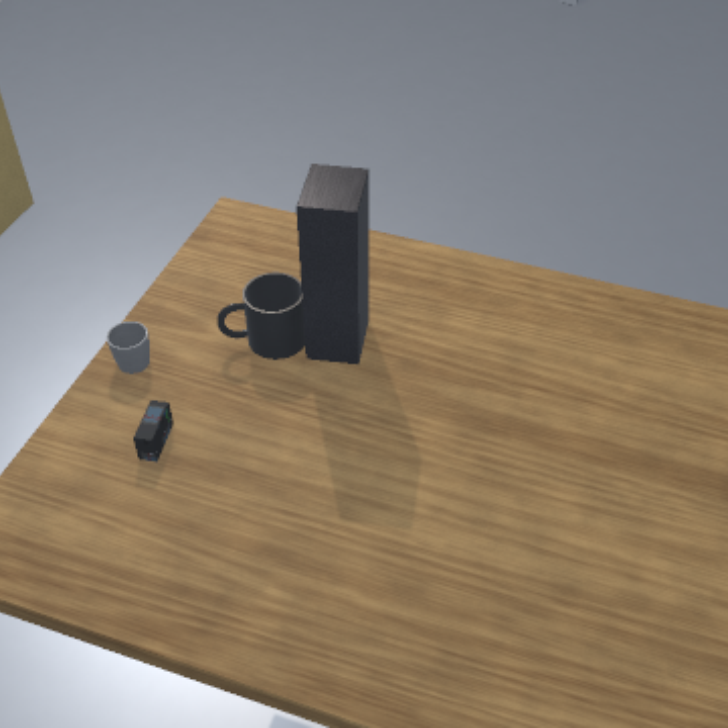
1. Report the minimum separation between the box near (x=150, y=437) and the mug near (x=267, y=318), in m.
0.14
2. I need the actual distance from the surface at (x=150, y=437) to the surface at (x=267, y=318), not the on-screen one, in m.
0.21
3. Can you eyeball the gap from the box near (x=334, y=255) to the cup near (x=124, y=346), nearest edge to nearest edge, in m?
0.20
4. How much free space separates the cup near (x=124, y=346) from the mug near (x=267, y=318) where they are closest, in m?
0.09
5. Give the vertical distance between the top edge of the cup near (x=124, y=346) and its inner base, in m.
0.04
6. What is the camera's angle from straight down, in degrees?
45
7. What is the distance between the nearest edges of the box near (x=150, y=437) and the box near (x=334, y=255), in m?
0.19
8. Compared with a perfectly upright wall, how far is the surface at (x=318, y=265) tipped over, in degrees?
0
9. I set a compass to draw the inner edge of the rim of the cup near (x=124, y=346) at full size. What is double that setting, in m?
0.05
